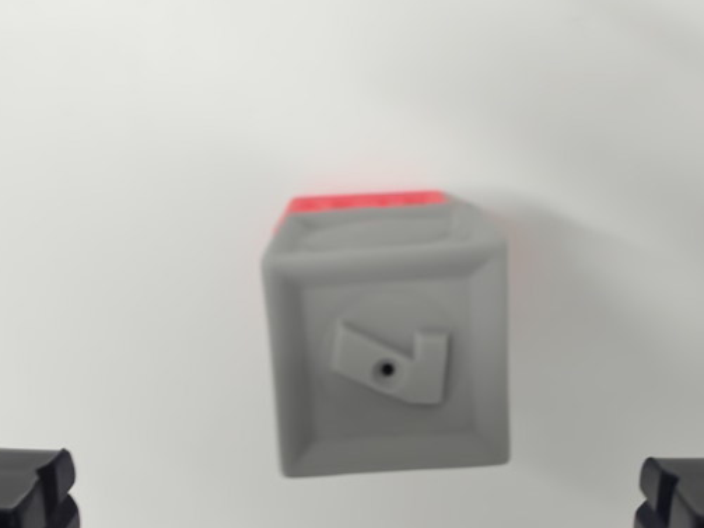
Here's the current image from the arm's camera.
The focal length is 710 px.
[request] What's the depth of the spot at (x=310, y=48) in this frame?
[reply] 24.3 centimetres
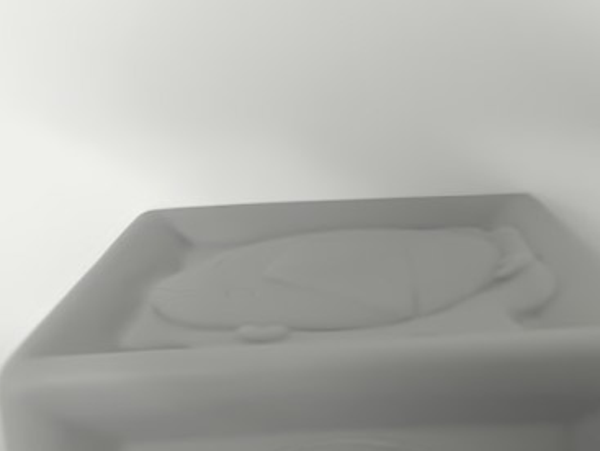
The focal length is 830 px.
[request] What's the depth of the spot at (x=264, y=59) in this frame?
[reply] 10.9 centimetres
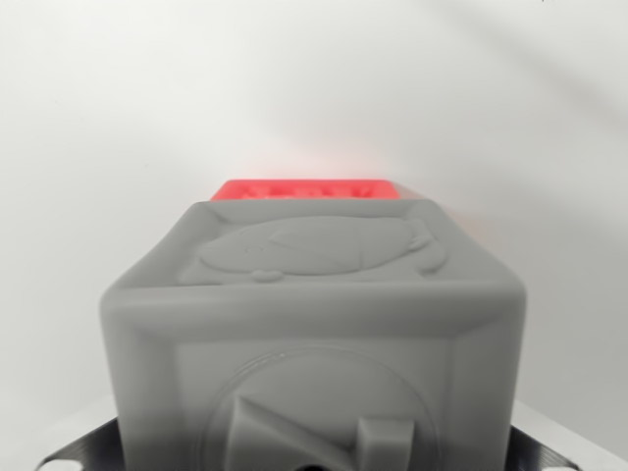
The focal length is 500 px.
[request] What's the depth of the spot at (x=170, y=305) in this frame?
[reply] 7.9 centimetres
